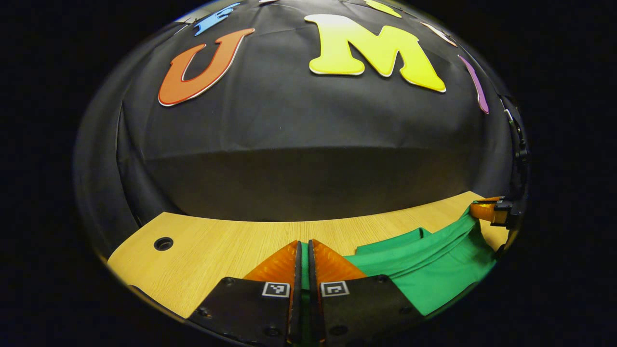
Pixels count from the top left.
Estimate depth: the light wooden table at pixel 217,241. Maybe 22.6 centimetres.
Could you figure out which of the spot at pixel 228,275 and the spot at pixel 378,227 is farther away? The spot at pixel 378,227 lies farther out.
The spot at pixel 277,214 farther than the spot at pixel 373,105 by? About 7.1 centimetres.
